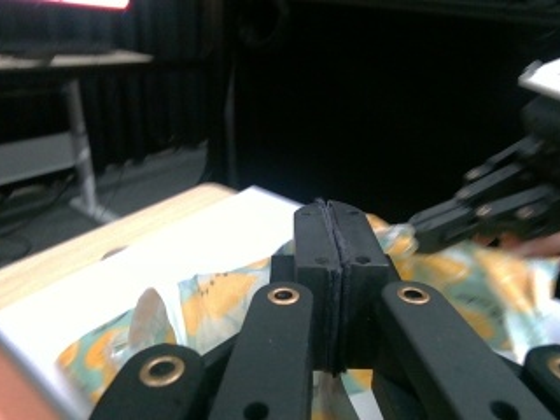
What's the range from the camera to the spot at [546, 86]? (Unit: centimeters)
22.3
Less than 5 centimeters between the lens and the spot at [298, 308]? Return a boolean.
False
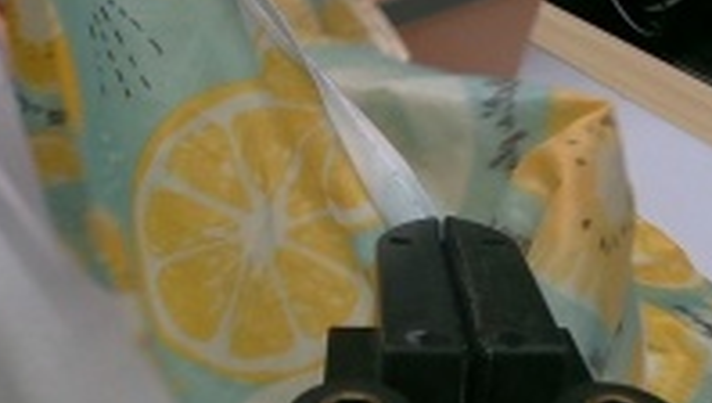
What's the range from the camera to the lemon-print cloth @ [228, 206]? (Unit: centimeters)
16.1
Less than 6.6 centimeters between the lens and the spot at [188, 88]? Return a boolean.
False
